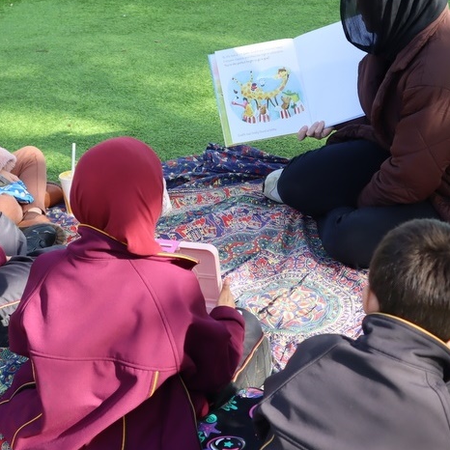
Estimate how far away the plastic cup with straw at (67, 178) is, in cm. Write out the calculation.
Edges: (72, 142), (67, 213)
Actual span ≈ 36.0 cm
Span in the image = sqrt((72 - 67)^2 + (213 - 142)^2) = 71 px
Focal length ≈ 770 px
Depth = focal length * actual span / span in the image = 770 * 36.0 / 71 = 390.4 cm
